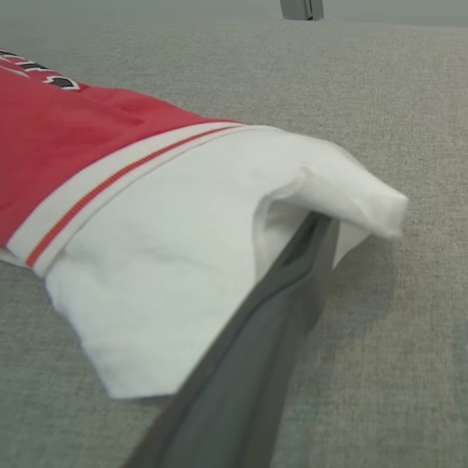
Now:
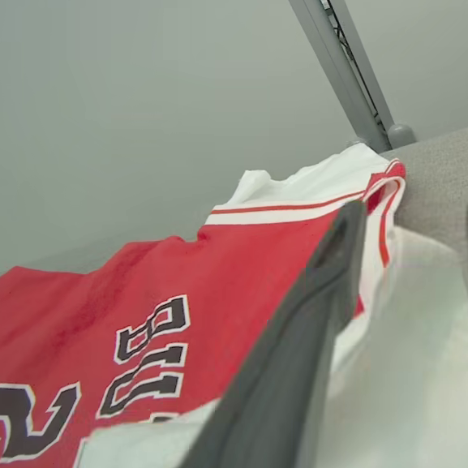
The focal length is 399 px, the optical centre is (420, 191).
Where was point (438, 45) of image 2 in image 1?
out of view
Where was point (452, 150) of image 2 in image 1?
[362, 30]
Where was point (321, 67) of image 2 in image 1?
out of view
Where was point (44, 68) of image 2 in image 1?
out of view
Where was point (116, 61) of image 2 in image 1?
out of view
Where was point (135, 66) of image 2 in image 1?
out of view
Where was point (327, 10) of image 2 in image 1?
out of view
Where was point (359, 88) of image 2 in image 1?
out of view
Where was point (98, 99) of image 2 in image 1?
out of view
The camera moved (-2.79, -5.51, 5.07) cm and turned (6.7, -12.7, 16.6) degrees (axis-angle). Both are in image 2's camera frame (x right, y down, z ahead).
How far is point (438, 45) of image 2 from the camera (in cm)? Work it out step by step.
In image 1: out of view, so can't triangulate
Depth: about 54.6 cm
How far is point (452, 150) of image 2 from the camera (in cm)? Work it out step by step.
In image 1: (362, 30)
Lens distortion: small
Corrected for the turn = (362, 30) rotated by (-6.7, 12.7, -16.6) degrees = (416, 93)
Shift in y = 93 - 150 = -57 px
Pixels from centre = 93 - 191 = -98 px
Depth = (focal length * move down - pixels from centre * move ahead) / shift = (399 * (-5.51) - (-98) * 5.07) / (-57) = (-2198.49 - (-496.86)) / (-57) = -1701.63 / (-57) = 29.9 cm
